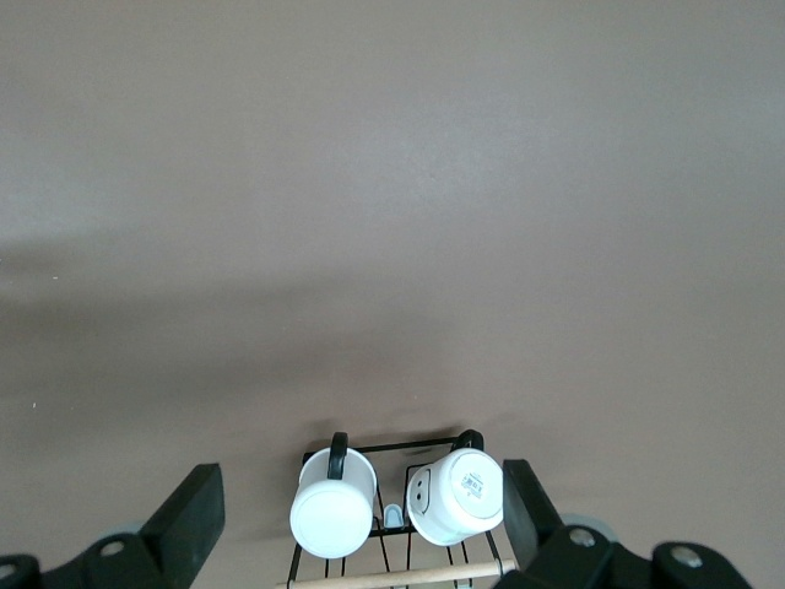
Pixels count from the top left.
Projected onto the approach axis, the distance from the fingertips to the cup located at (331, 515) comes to 29 cm.
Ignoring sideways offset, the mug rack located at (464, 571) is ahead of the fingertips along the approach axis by 29 cm.
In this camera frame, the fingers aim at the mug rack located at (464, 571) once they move down.
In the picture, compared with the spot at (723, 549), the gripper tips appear higher.
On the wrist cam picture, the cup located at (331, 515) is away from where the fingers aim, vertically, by 20 cm down.
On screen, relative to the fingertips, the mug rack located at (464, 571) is lower.
